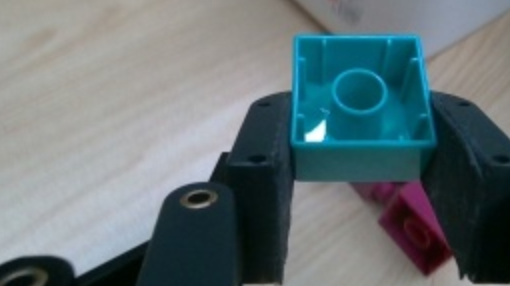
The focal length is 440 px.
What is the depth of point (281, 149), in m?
0.082
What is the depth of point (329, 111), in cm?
11.5
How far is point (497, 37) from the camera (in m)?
0.290
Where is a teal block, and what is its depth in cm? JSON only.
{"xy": [361, 129], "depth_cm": 10.6}
